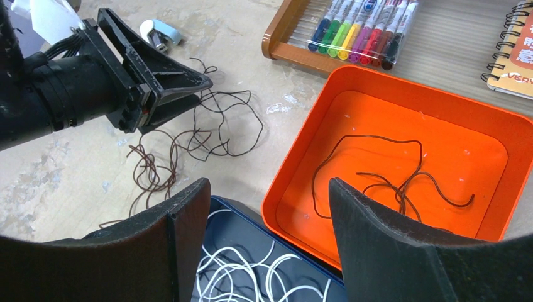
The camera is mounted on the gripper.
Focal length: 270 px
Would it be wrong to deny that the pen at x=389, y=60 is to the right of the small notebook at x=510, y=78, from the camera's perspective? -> no
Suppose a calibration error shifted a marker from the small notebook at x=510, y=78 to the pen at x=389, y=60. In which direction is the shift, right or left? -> left
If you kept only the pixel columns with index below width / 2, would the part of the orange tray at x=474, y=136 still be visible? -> no
